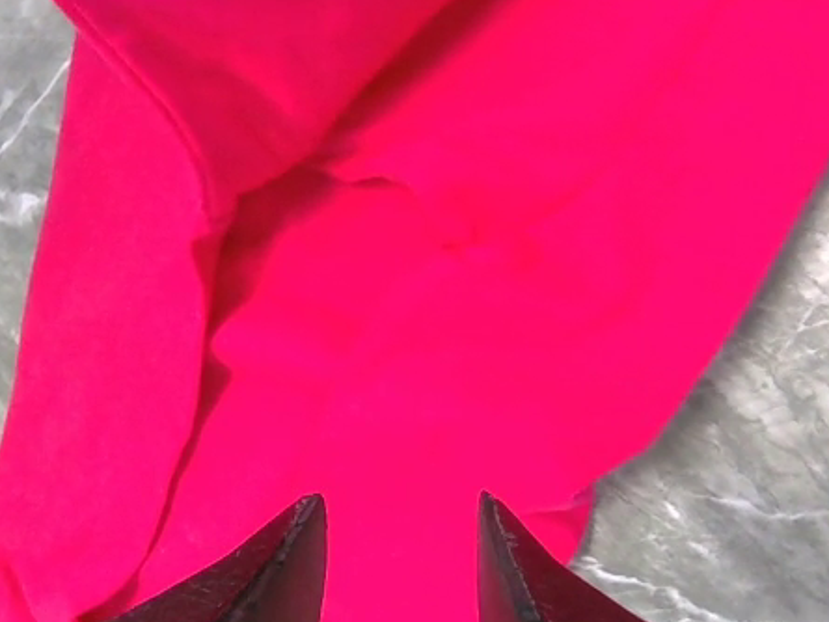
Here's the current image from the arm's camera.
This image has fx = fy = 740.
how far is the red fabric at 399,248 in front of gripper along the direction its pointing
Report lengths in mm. The along-axis distance from the fingertips to the red fabric at 399,248 works out to 98 mm.
